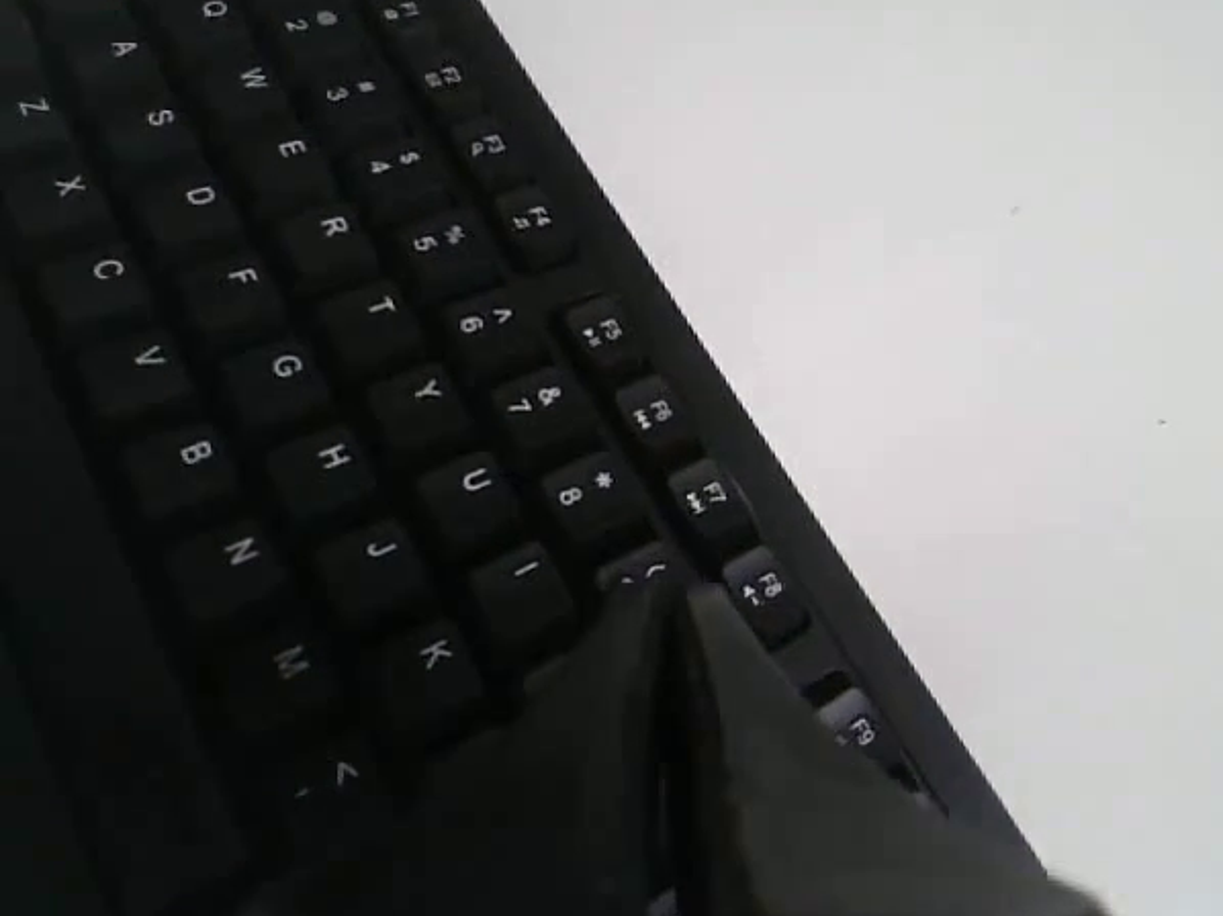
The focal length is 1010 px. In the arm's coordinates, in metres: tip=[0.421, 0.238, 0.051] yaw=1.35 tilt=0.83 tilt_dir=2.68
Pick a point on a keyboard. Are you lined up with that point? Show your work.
Keyboard: pixel (360, 397)
Where the gripper would land if lowered vertically: (584, 757)
Offset right in the image ≈ -0.041 m
Offset up in the image ≈ 0.059 m
Image right, in the arm's axes = (cos(yaw), sin(yaw)) = (cos(1.35), sin(1.35)) = (0.219, 0.976)
Image up, in the arm's axes = (-sin(yaw), cos(yaw)) = (-0.976, 0.219)
Move = offset right · image right + offset up · image up = -0.041 · (0.219, 0.976) + 0.059 · (-0.976, 0.219) = (-0.067, -0.027) m
New position = tip + move = (0.421, 0.238) + (-0.067, -0.027) = (0.354, 0.211) m
Distance to move = √((-0.067)² + (-0.027)²) = 0.072 m
Lined up (within 0.02 m)? 0.072 ≥ 0.02, so no
